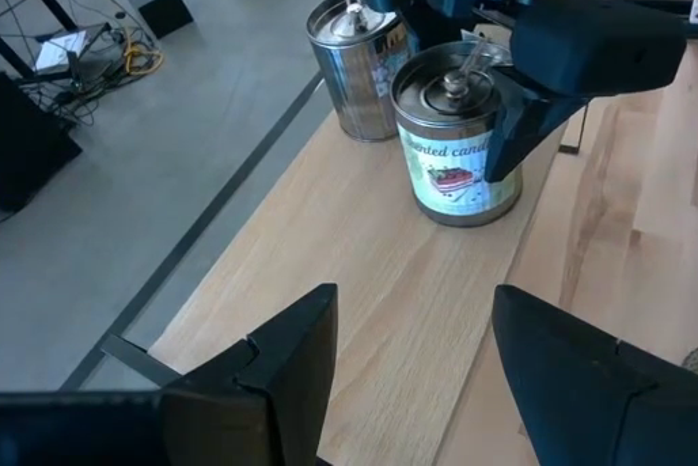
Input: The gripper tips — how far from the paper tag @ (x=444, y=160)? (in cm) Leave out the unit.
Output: 16.3
